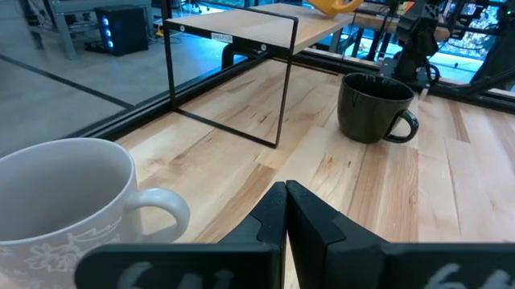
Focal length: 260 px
Question: If the mug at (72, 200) must end up exactly halfway across the photo, which way does it travel, right or left?
Answer: right

Question: Reading this photo right to left, which comes first, the handle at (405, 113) or the mug?
Answer: the handle

Question: With the least rotation, the arm should get the handle off the edge of the image. Should the camera yaw right or left?
Answer: left

Question: If I tell someone to run a cable straight from the camera to one object, which needs less cable, the mug or the handle?
Answer: the mug

Question: Compared with the mug, does the handle have more room between it and the photo's top edge?
Answer: no

Question: Using top-left origin pixel coordinates, which of the handle or the mug has the maximum vertical coordinate?
Answer: the mug

